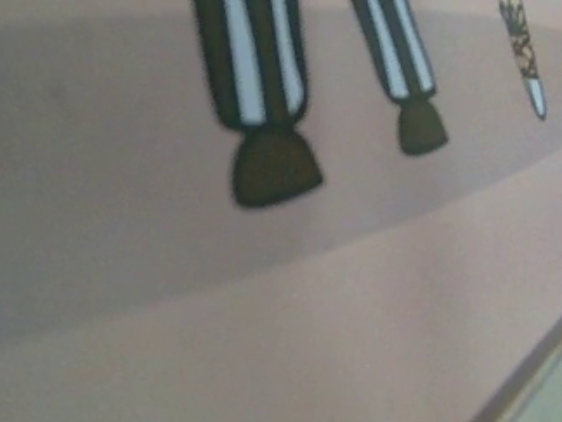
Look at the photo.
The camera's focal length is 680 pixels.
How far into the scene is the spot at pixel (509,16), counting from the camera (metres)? 0.062 m
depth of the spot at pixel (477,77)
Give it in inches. 2.2 in
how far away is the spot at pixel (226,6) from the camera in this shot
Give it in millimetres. 35 mm
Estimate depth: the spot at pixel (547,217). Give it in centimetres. 6.0 cm
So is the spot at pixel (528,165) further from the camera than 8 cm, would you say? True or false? False
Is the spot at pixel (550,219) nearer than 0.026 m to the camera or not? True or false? False
